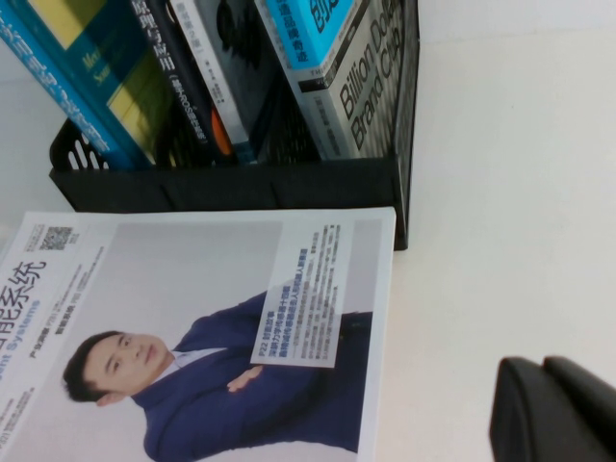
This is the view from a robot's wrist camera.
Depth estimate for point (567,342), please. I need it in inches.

Approximately 14.4 inches.

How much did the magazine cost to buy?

Can't tell from the photo

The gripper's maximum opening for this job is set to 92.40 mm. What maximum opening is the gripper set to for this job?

The gripper's maximum opening is set to 92.40 mm.

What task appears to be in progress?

Possibly handling or organizing books and magazines

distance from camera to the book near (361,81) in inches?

Maybe 16.8 inches.

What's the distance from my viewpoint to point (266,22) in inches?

Looks like 13.3 inches.

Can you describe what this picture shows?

A magazine with a man in a suit on its cover lies on a white surface beside a black holder filled with books, with a dark gripper part at the lower right.

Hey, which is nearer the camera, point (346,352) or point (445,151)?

Point (346,352) is nearer the lens.

